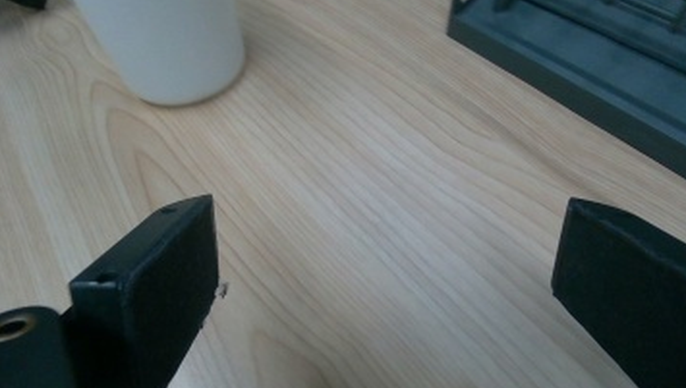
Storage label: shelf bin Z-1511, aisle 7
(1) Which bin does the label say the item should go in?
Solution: The label says it should go in bin Z-1511.
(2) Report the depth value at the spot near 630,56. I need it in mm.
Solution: 188 mm
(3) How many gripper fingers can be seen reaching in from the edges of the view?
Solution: Two fingers
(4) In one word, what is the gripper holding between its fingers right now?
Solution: Nothing
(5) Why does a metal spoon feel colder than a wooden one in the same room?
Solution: Metal conducts heat away from your hand faster than wood does, so it feels colder.
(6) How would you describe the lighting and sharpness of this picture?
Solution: The picture is somewhat dim and soft, with slightly blurry details.
